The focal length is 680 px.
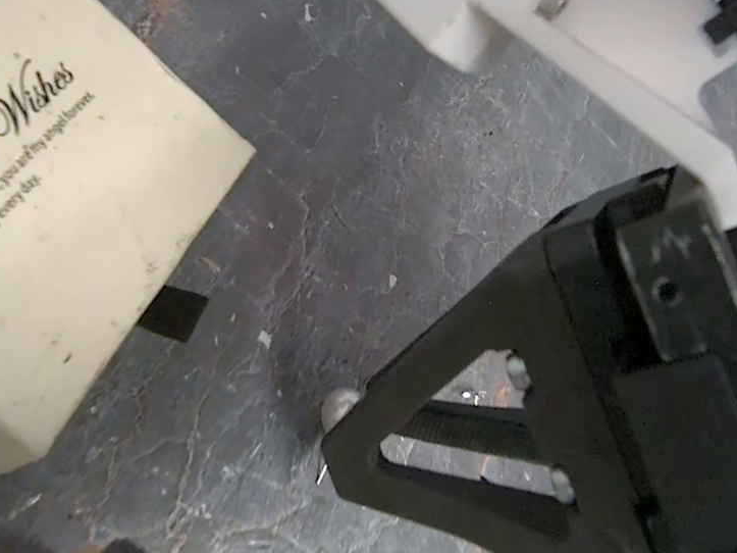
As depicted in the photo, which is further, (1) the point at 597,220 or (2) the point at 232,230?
(2) the point at 232,230

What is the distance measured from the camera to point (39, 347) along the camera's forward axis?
12.3cm

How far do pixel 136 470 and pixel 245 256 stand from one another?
0.199 feet

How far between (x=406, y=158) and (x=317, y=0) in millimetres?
64

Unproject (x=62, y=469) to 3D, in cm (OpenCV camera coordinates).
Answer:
(-6.7, 3.9, 15.4)

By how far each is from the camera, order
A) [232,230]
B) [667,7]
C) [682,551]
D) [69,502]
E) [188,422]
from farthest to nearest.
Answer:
1. [232,230]
2. [188,422]
3. [69,502]
4. [667,7]
5. [682,551]

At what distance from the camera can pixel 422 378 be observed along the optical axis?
0.503ft

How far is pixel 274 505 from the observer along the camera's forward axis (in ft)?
0.601

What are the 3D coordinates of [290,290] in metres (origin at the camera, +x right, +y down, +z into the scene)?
(-0.023, 0.003, 0.203)

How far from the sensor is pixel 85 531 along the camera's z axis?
0.507 ft

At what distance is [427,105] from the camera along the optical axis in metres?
0.265

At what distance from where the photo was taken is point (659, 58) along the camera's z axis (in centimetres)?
13.5

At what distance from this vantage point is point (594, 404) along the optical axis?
12.5 centimetres

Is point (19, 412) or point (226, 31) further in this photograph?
point (226, 31)

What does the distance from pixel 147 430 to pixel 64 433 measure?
0.062ft

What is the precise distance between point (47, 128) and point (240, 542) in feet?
0.337

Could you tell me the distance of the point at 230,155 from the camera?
0.159m

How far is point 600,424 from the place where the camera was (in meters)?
0.126

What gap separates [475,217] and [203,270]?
0.118 m

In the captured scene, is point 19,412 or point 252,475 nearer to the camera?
point 19,412

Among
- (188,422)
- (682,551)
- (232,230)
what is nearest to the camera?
(682,551)

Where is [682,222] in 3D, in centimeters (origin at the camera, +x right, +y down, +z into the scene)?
(4.5, -0.8, 10.0)

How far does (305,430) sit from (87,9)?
0.378 feet
